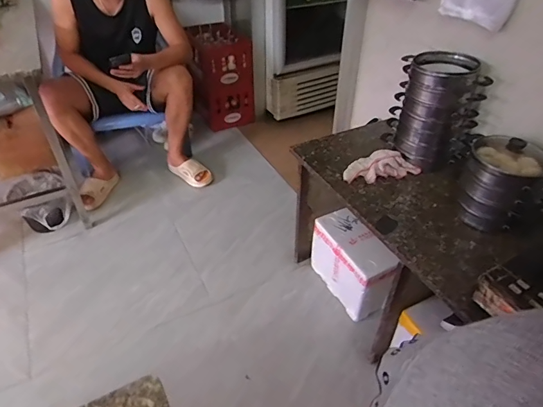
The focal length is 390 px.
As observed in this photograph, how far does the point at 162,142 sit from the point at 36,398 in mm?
1412

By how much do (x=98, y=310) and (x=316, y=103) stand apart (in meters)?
1.497

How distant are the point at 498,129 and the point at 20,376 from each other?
160.3 cm

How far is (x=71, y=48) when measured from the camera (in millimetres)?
1664

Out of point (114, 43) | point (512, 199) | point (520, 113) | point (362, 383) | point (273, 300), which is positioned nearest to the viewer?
point (512, 199)

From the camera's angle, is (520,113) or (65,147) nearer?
(520,113)

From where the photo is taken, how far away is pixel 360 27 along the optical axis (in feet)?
4.530

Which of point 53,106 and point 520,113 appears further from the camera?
point 53,106

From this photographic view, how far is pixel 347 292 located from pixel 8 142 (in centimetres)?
173.6

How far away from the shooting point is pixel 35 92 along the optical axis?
131.5 centimetres

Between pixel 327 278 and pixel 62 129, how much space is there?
122.5 centimetres

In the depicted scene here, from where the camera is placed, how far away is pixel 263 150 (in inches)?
85.64

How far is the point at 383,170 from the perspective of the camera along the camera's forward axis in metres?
1.165

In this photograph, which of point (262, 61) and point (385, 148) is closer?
point (385, 148)

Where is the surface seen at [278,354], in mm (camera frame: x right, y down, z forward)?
(24, 493, 1292)

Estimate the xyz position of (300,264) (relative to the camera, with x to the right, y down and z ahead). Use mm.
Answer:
(113, 239, 1538)

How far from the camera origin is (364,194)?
3.637 feet

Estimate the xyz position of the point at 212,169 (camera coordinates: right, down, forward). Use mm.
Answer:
(-301, -172, 2018)

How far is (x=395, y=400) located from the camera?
27.2 cm

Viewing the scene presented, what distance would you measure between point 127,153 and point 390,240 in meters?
1.732

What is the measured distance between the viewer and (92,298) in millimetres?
1426

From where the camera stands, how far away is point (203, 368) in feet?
4.082

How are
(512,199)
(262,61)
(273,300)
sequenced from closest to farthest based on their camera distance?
(512,199), (273,300), (262,61)
